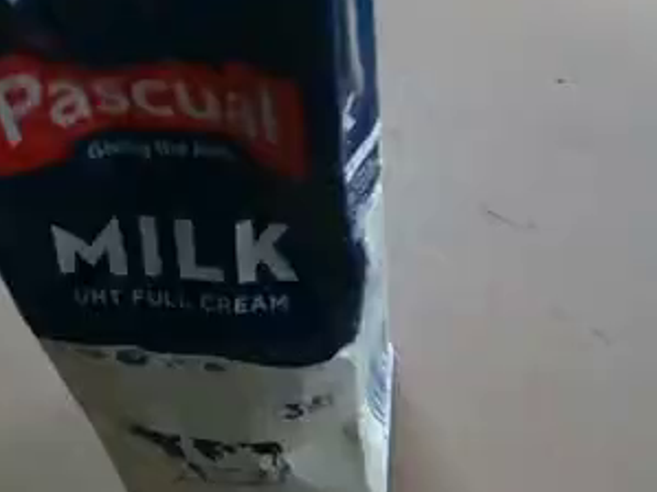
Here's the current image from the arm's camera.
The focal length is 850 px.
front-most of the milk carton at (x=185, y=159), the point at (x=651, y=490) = milk carton at (x=185, y=159)
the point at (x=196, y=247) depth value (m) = 0.150
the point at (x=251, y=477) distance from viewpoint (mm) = 212
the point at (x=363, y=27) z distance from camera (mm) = 160
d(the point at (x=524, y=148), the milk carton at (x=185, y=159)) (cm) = 24.5
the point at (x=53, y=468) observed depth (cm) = 27.3
